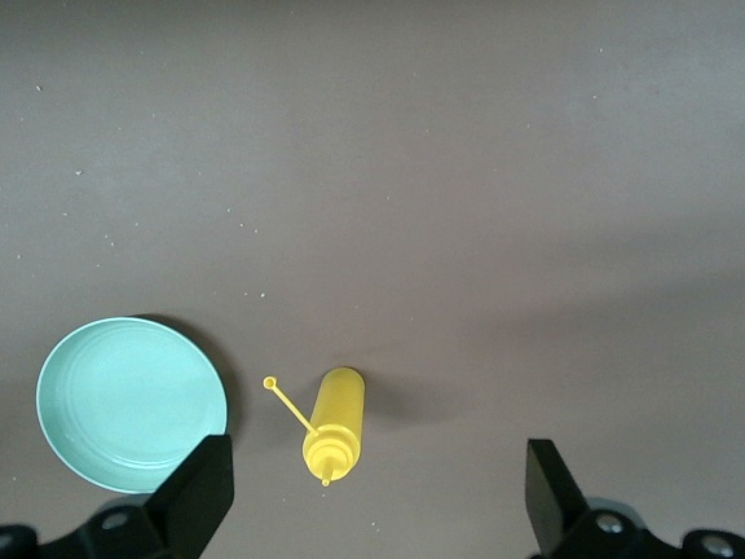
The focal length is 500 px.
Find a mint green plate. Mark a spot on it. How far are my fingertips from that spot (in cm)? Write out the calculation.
Where the fingertips would meet: pixel (384, 448), depth ≈ 16.4 cm
Mint green plate: pixel (131, 394), depth ≈ 54.3 cm
Ahead = object depth − fingertip depth = 54.3 − 16.4 = 37.9 cm
Right of the fingertips ≈ -30.2 cm
Down from the fingertips ≈ 8.0 cm
Distance = √(ahead² + right² + down²) = √(37.9² + (-30.2)² + 8.0²) = 49.1 cm
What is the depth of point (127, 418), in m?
0.55
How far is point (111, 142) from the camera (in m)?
0.51
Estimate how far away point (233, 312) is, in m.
0.54
